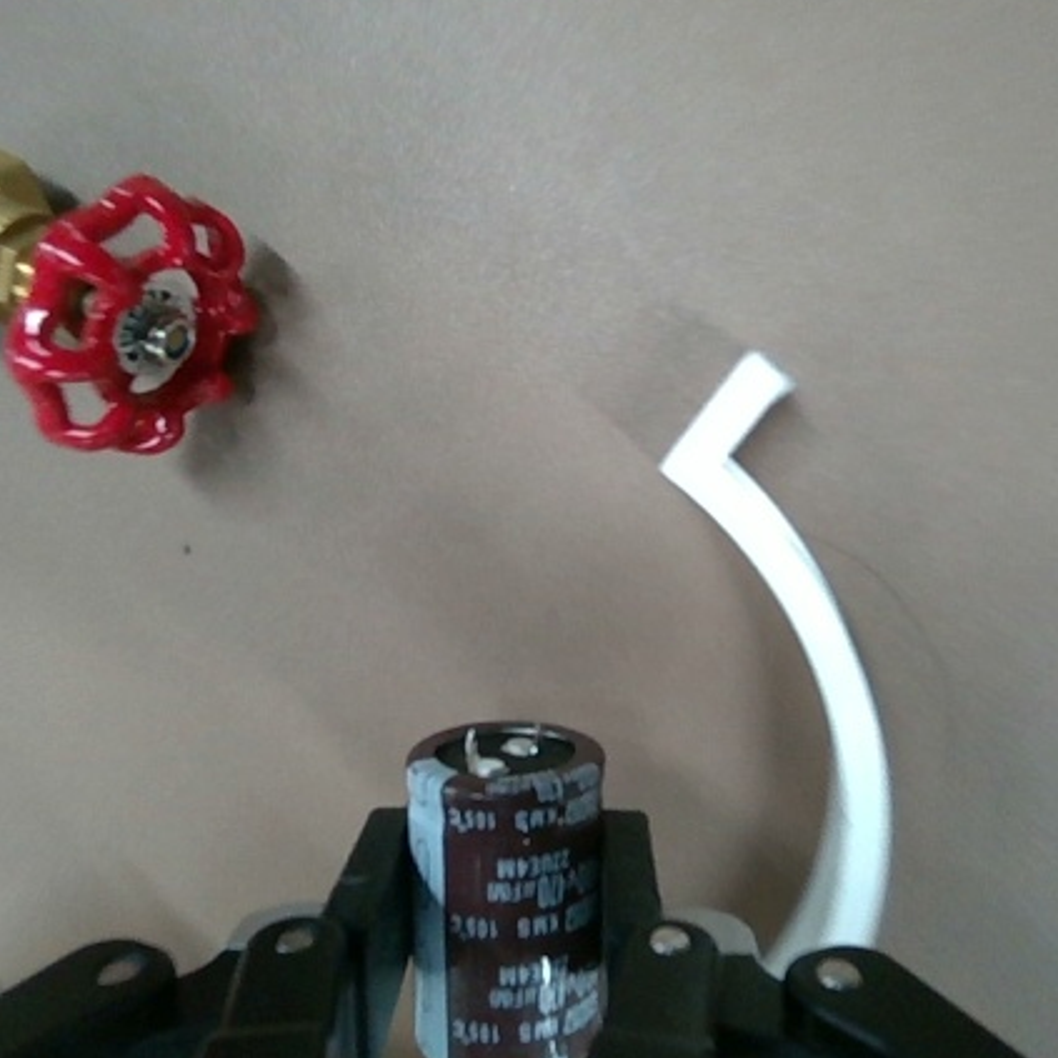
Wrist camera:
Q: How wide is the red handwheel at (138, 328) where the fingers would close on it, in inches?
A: Around 1.5 inches
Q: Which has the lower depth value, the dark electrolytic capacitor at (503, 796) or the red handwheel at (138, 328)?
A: The dark electrolytic capacitor
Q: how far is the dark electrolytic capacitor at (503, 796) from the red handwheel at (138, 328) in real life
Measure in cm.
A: Around 10.2 centimetres
